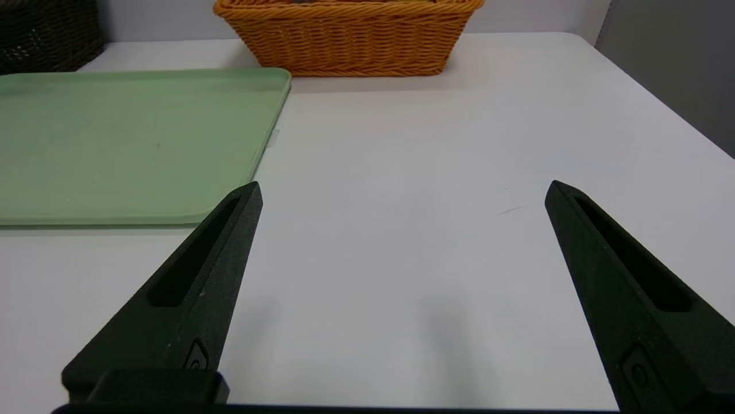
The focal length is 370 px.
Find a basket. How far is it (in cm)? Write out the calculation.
Position in the image: (320, 38)
Endpoints: (240, 38), (457, 38)
Size in the image = 457 − 240 = 217 px
Physical size ≈ 24.4 cm
Distance from the camera = focal length × physical size / size in the image = 370 × 24.4 / 217 = 41.6 cm
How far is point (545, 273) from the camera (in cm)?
22.7
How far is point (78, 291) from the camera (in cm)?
22.8
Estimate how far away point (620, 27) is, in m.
0.614
